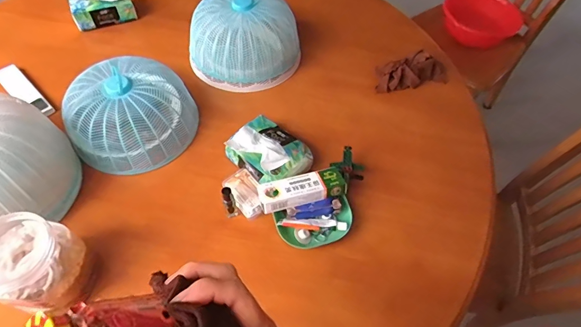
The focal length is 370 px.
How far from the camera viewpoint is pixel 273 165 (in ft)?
2.060

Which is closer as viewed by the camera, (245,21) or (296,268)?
(296,268)

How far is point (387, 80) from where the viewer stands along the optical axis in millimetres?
787

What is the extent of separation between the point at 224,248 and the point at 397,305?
11.38 inches

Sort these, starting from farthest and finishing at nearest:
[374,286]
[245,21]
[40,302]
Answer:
[245,21] → [374,286] → [40,302]

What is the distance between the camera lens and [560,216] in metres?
0.856

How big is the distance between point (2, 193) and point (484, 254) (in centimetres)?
74.4

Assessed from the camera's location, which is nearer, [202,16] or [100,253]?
[100,253]

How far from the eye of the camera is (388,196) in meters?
0.676

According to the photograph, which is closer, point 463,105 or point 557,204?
point 463,105

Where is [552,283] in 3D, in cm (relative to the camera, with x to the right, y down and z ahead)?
(54.7, 25.1, 77.4)

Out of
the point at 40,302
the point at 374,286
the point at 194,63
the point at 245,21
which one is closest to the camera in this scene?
the point at 40,302

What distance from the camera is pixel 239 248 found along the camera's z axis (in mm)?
612

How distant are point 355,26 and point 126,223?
0.713 meters

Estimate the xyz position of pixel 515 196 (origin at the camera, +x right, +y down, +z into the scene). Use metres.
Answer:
(0.606, 0.089, 1.003)

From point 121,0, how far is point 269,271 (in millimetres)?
713

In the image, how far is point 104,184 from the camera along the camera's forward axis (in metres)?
0.671

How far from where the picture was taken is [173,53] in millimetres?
852

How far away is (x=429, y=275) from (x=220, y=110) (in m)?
0.497

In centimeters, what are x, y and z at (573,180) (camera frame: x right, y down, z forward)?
(64.4, 3.8, 84.6)

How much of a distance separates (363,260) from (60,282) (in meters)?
0.442

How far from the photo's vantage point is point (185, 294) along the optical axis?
9.75 inches

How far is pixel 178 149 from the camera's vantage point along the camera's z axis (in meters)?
0.691
